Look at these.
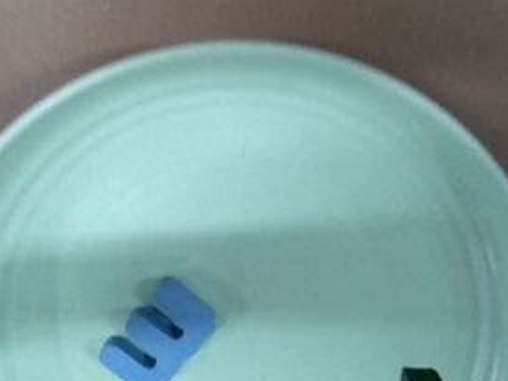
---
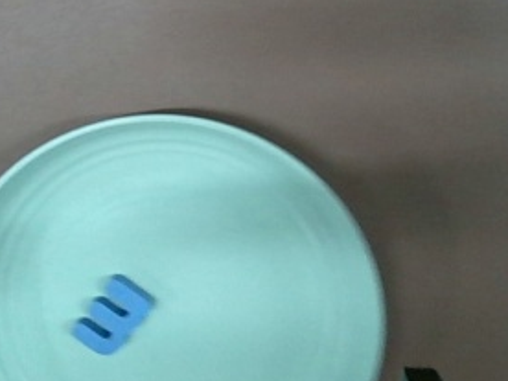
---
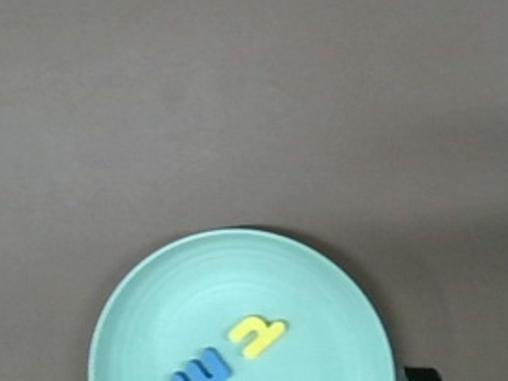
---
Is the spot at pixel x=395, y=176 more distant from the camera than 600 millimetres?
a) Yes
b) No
b
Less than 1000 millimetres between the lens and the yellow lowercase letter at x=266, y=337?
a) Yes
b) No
a
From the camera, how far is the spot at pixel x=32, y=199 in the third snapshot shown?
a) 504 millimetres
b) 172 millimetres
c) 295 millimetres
a
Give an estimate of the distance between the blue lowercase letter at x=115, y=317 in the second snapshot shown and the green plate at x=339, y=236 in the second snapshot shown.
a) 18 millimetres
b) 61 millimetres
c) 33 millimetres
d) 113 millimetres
d
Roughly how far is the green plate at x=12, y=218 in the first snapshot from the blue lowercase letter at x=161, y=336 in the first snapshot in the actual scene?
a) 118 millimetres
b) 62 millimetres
b
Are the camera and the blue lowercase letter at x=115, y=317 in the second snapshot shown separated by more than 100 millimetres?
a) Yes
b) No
a
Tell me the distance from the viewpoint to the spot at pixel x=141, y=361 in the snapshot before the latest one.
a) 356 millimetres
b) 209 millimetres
a
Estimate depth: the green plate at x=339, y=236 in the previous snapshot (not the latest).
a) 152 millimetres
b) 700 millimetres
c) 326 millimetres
c
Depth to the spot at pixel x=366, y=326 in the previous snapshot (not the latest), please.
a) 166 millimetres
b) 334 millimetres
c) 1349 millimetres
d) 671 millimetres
b
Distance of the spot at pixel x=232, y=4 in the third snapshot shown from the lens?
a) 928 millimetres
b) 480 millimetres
b
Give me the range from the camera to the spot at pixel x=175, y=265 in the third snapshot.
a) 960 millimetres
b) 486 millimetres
b
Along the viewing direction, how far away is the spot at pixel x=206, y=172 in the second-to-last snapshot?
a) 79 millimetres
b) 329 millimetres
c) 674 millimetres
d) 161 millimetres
b
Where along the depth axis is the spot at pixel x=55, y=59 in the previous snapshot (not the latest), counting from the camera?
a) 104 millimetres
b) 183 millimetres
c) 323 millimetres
c
